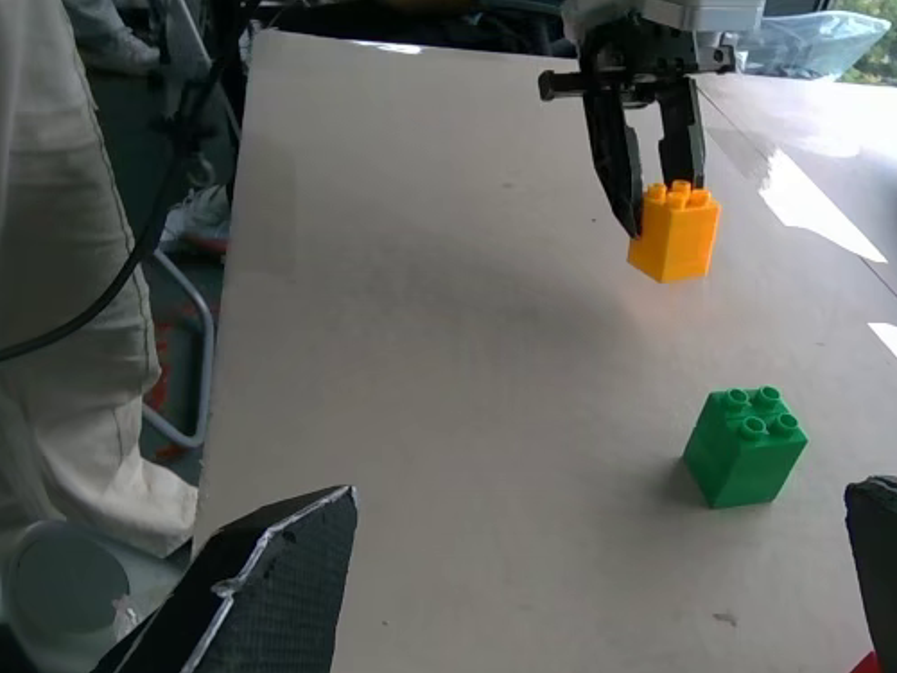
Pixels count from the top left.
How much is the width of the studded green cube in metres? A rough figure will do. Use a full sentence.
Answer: The studded green cube is approximately 0.05m in width.
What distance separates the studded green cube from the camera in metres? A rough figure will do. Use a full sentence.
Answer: The camera is separated from the studded green cube by 0.26m.
